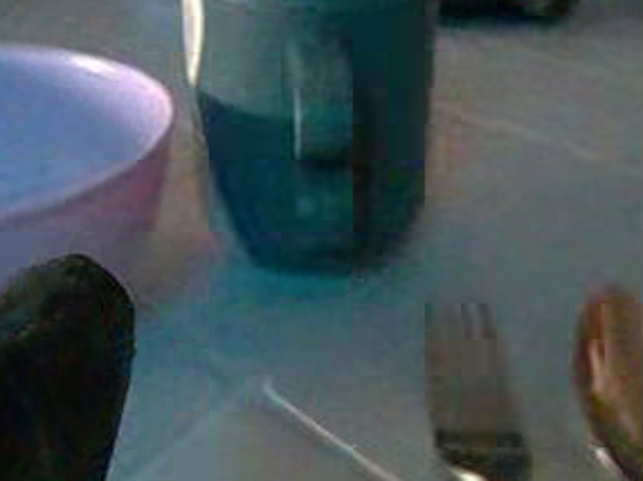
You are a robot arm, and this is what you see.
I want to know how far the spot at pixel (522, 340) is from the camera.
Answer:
about 10.2 inches
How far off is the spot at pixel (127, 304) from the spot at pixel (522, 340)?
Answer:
about 7.1 inches
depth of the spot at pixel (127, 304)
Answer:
about 3.9 inches
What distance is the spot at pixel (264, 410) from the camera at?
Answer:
about 9.0 inches
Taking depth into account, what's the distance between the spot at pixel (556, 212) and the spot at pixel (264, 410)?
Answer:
about 6.0 inches
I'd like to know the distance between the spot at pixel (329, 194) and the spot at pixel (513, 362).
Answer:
about 2.8 inches
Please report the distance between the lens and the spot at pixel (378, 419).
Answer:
about 8.9 inches
